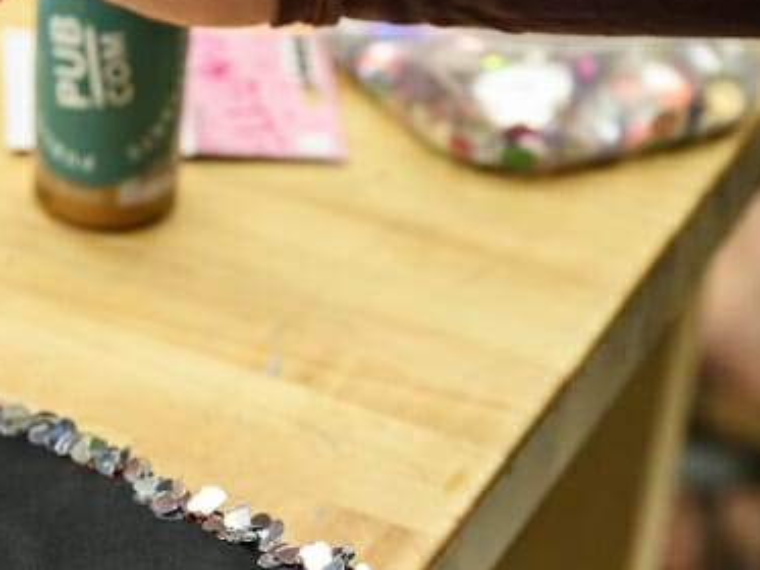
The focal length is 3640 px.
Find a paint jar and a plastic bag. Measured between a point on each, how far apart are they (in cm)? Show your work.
Paint jar: at (104, 110), depth ≈ 100.7 cm
Plastic bag: at (551, 92), depth ≈ 106.6 cm
Gap in the image plane ≈ 13.4 cm
Depth gap = 106.6 - 100.7 = 5.9 cm
Distance = √(gap in the image plane² + depth gap²) = √(13.4² + 5.9²) = 14.6 cm
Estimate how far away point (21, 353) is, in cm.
97.9
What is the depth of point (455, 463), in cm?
94.2
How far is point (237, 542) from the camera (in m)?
0.86
